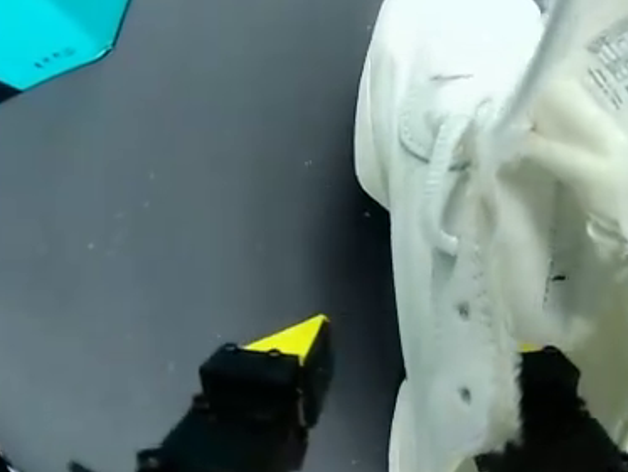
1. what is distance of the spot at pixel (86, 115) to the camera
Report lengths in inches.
8.2
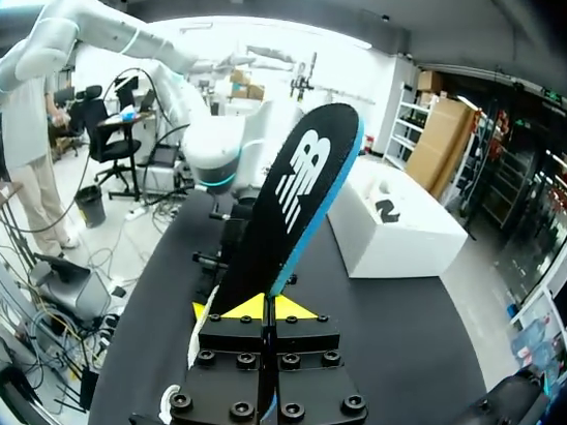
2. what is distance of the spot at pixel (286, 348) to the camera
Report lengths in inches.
2.9
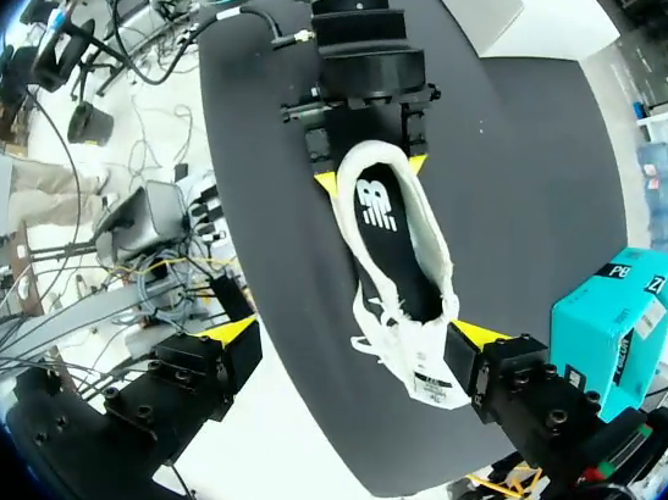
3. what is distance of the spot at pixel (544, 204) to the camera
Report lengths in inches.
11.0
